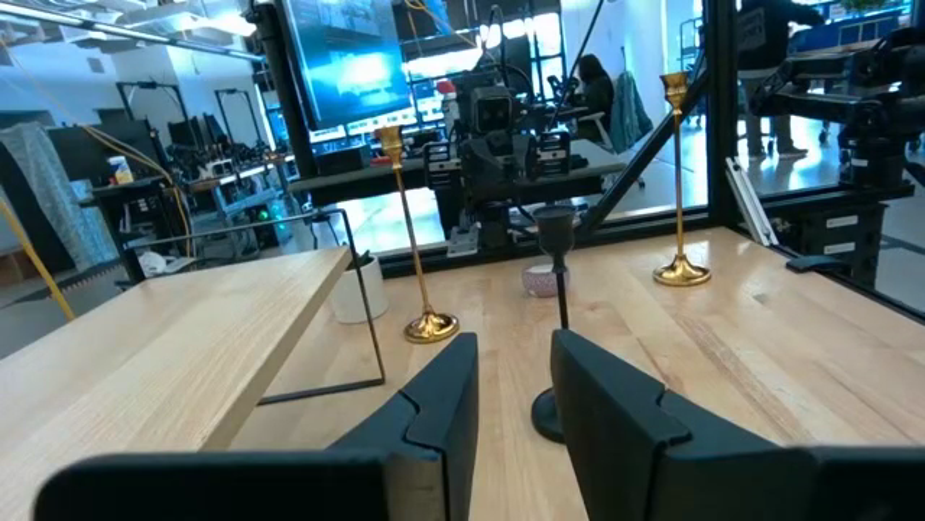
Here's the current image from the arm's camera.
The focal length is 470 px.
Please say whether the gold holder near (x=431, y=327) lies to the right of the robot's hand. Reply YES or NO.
NO

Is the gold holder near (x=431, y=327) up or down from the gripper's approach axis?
down

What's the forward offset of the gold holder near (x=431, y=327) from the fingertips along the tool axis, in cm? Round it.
approx. 40 cm

